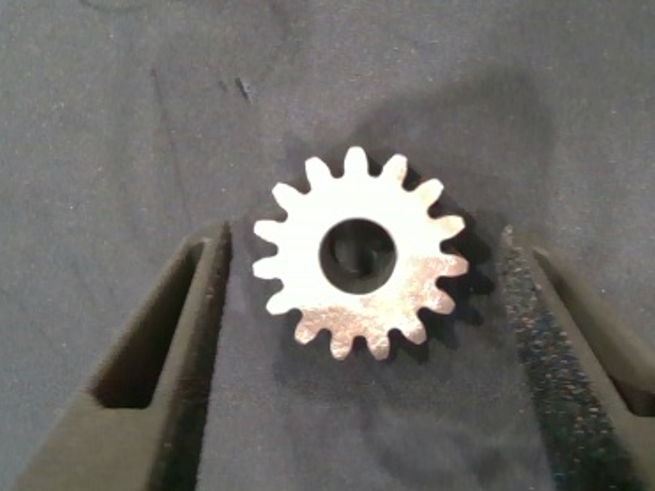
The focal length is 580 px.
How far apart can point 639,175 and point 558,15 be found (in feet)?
0.13

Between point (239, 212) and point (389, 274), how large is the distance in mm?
40

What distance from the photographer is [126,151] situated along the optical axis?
0.14m

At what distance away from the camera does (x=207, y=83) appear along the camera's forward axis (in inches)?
5.18

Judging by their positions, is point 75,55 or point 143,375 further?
point 75,55

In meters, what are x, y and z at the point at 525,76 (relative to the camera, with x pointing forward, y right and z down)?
(0.127, 0.043, -0.037)

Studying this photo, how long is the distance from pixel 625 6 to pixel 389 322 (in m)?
0.08

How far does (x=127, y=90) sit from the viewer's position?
13.3 cm

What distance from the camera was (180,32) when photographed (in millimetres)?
130

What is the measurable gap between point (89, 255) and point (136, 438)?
80 mm

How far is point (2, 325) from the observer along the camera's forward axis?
14.4 centimetres

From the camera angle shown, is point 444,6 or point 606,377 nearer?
point 606,377

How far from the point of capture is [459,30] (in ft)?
0.41

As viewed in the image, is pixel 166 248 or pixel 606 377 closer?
pixel 606 377

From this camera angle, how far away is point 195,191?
0.443ft

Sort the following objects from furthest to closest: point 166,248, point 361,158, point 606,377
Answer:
point 166,248 > point 361,158 > point 606,377

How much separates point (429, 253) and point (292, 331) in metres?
0.04

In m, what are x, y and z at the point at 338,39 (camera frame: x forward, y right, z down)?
(0.128, 0.002, -0.046)

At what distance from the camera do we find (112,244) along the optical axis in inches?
5.45

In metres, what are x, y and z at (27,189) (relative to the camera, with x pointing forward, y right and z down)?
(0.138, -0.073, -0.014)

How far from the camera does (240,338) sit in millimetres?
140

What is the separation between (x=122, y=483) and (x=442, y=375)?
0.291 ft

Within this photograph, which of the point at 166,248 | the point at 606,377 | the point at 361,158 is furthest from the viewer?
the point at 166,248
